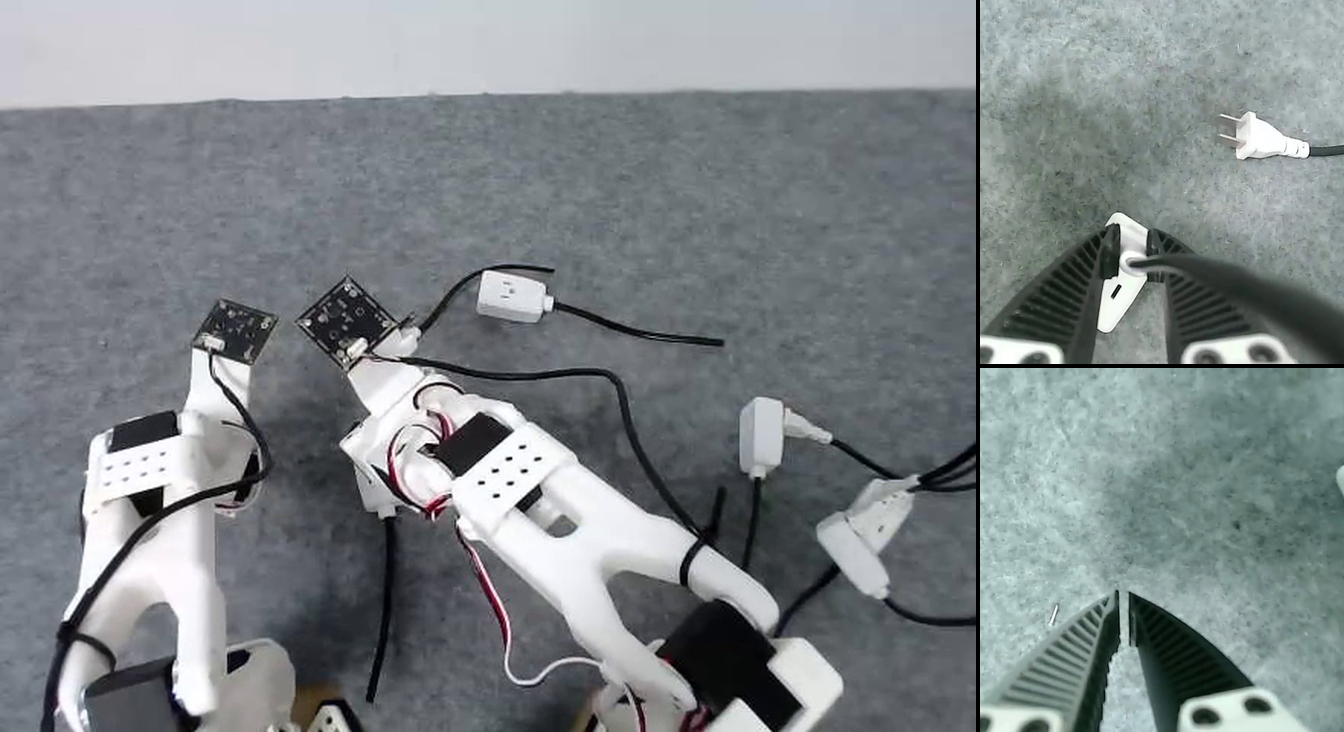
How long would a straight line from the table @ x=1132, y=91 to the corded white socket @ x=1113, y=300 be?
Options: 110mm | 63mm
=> 110mm
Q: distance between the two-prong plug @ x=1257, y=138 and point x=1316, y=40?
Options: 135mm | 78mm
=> 78mm
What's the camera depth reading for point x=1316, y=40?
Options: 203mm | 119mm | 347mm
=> 203mm
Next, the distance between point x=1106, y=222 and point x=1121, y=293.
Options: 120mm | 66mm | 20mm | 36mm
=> 36mm
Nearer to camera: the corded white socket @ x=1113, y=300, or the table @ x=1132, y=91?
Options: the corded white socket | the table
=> the corded white socket
